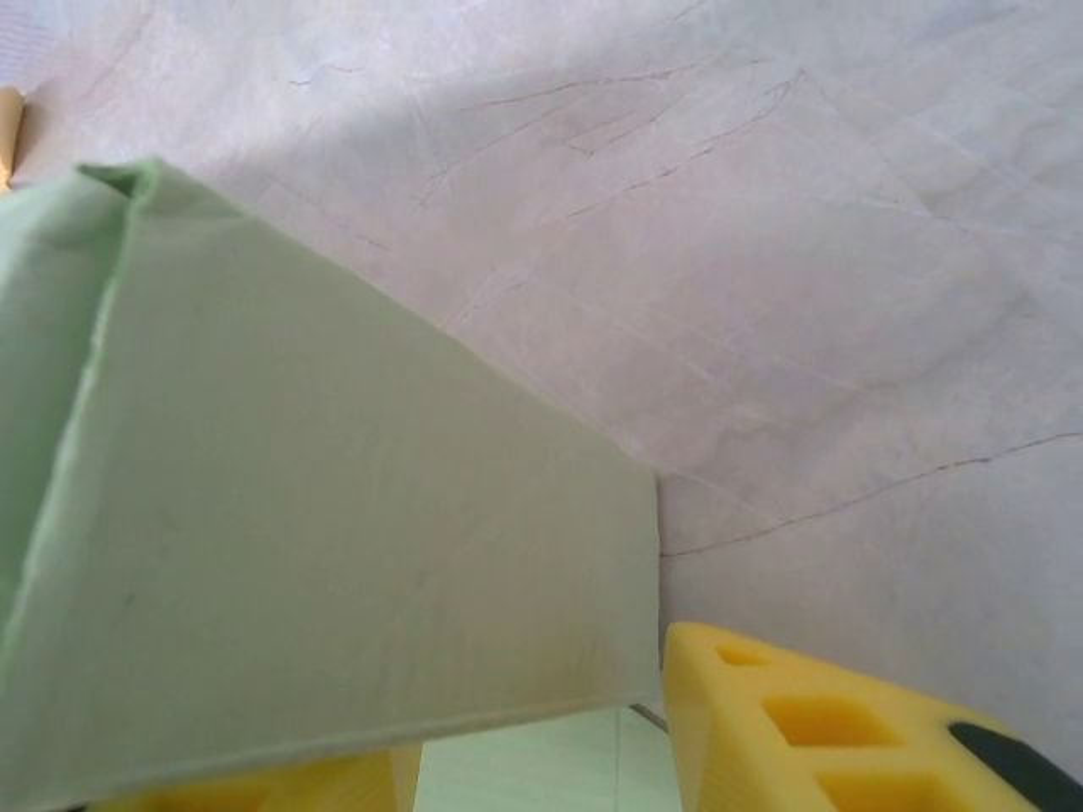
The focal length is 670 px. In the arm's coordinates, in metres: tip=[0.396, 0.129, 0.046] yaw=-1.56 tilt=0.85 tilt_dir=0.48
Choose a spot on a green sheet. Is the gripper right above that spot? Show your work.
Green sheet: at (298, 533)
Where the gripper would land: (544, 659)
Offset right in the image ≈ 0.001 m
Offset up in the image ≈ 0.014 m
Image right, in the arm's axes = (cos(yaw), sin(yaw)) = (cos(-1.56), sin(-1.56)) = (0.011, -1.000)
Image up, in the arm's axes = (-sin(yaw), cos(yaw)) = (1.000, 0.011)
Move = offset right · image right + offset up · image up = 0.001 · (0.011, -1.000) + 0.014 · (1.000, 0.011) = (0.014, -0.001) m
Target = tip + move = (0.396, 0.129) + (0.014, -0.001) = (0.410, 0.128) m
Distance to move = √(0.014² + (-0.001)²) = 0.014 m
Lined up (within 0.02 m)? 0.014 < 0.02, so yes
